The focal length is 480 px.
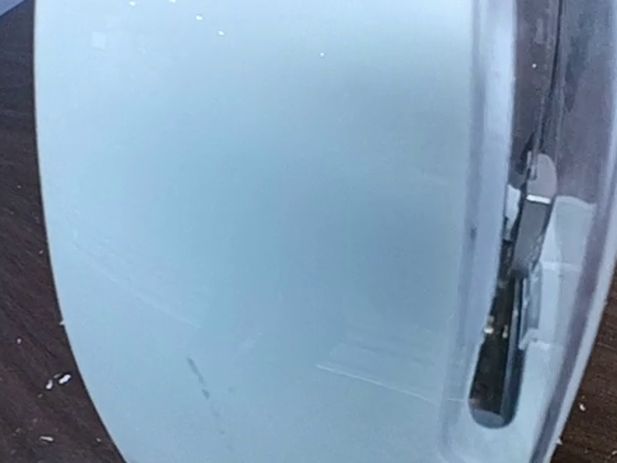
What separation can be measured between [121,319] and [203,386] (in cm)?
1.8

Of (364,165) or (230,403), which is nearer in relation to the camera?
(364,165)

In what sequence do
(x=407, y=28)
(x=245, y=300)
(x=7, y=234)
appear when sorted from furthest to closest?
(x=7, y=234) > (x=245, y=300) > (x=407, y=28)

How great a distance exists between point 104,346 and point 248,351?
0.034 m

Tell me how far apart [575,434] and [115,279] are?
14.2cm

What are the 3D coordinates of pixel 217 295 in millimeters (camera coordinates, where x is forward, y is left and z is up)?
(64, 13, -9)

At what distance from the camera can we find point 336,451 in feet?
0.232

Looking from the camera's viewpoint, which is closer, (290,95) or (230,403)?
(290,95)

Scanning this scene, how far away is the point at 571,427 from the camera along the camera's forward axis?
5.08 inches

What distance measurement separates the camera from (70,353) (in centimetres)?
16.2

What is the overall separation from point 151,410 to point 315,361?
0.148 feet

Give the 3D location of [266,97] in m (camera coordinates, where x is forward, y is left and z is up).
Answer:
(0.049, 0.004, 0.014)

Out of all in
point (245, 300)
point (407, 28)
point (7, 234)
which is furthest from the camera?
point (7, 234)

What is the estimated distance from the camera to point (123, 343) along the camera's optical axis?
0.080m

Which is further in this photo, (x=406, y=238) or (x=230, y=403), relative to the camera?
(x=230, y=403)

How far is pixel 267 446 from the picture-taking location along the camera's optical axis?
0.078 metres

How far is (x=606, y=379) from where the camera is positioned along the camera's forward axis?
138 mm

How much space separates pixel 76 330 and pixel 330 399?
0.176 ft

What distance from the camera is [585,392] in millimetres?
136

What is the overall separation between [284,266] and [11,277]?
18.7 centimetres

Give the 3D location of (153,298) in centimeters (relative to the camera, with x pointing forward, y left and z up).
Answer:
(7.0, 2.4, -1.0)

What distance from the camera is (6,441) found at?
0.138 metres

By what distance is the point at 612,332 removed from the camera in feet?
0.489
